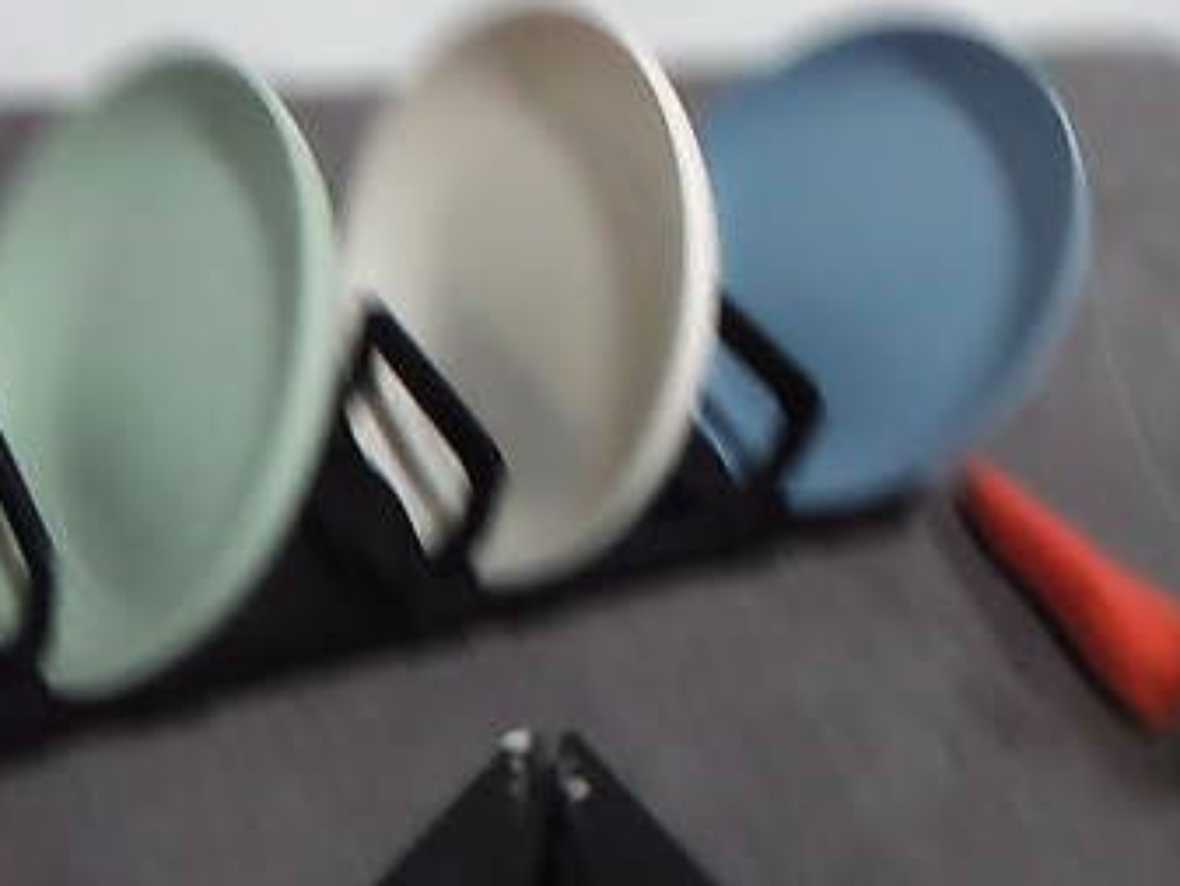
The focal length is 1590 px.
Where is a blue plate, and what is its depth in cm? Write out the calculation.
Position in the image: (894, 176)
Opposite edges: (744, 304), (1087, 202)
Apparent size = sqrt((1087 - 744)**2 + (304 - 202)**2) = 358 px
Real size ~ 13.8 cm
Distance from the camera = focal length * real size / apparent size = 1590 * 13.8 / 358 = 61.3 cm
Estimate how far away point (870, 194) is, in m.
0.624
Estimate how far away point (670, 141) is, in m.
0.462
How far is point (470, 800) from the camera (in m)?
0.117
